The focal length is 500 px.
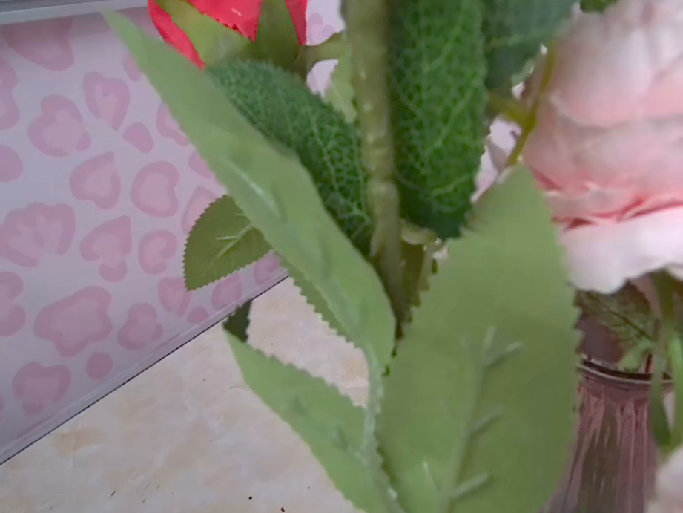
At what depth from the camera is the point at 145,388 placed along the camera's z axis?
2.069 feet

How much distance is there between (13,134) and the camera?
0.59m

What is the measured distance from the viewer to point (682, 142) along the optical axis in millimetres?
63

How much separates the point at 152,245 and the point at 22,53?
0.25m

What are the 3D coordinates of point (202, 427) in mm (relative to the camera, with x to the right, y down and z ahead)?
(-146, 175, 560)

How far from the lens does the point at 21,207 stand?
2.017ft

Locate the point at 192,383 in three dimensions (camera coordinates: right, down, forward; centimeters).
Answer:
(-17.4, 14.5, 62.4)

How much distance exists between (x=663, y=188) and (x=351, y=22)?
4.8cm

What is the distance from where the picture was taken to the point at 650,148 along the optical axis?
0.07 metres

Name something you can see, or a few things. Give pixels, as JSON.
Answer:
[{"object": "green stem", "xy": [371, 58]}]

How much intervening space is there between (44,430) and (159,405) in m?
0.16

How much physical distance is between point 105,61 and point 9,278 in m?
0.26

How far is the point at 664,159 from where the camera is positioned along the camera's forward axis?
0.213 ft

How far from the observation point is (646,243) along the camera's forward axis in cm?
6.8

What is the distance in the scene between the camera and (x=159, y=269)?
2.450 feet
